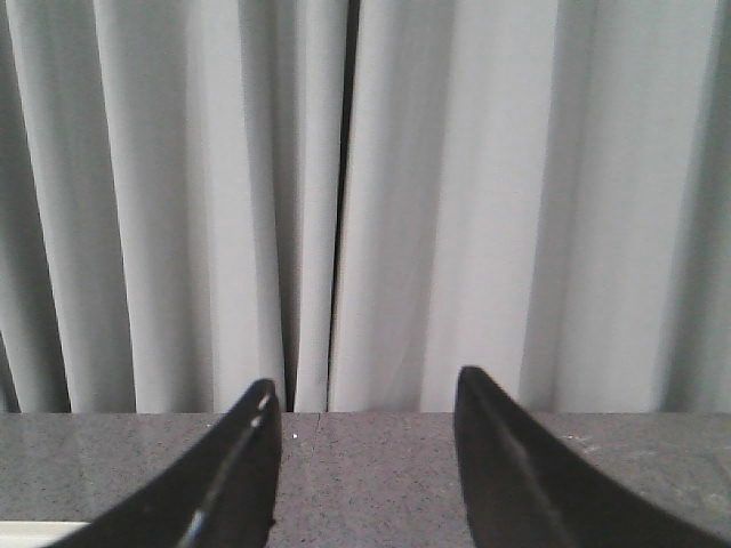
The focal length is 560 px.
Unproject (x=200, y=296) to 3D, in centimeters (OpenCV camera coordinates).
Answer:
(-20.1, 4.4, 70.1)

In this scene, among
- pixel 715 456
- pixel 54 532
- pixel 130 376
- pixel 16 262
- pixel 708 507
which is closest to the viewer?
pixel 54 532

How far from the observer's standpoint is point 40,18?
59.7cm

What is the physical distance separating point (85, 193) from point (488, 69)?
18.93 inches

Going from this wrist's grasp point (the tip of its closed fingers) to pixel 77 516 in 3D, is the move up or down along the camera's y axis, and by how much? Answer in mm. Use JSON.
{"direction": "down", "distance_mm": 208}

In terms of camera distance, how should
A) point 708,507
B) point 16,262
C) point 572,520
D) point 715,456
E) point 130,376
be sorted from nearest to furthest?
point 572,520, point 708,507, point 715,456, point 16,262, point 130,376

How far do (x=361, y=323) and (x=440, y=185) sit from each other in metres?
0.189

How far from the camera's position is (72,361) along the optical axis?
702 millimetres

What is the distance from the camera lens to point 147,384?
70.4cm

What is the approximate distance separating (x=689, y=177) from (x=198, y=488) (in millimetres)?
681

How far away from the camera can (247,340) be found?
68.0 cm

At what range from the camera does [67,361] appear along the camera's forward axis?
0.702 meters

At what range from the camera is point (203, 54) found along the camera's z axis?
0.596m

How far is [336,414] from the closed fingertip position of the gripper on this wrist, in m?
0.602

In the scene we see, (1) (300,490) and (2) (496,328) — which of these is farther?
(2) (496,328)

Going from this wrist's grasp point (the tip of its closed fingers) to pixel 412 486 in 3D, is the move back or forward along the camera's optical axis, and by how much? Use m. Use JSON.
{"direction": "forward", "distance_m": 0.452}

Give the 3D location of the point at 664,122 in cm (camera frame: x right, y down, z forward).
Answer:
(33.0, -15.1, 61.9)

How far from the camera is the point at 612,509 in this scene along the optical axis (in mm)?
66

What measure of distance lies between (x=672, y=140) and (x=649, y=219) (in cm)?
9.0

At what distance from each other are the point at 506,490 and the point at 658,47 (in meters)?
0.653

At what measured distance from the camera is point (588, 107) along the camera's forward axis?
25.12 inches

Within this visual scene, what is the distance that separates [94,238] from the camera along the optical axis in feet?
2.229

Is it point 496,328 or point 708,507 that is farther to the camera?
point 496,328

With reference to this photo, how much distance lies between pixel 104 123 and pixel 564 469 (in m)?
0.672

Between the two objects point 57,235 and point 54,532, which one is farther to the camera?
point 57,235

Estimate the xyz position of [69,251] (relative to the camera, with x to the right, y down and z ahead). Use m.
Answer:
(-0.345, -0.011, 0.669)

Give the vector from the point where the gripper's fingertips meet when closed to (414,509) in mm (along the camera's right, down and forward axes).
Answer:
(46, 205, 421)
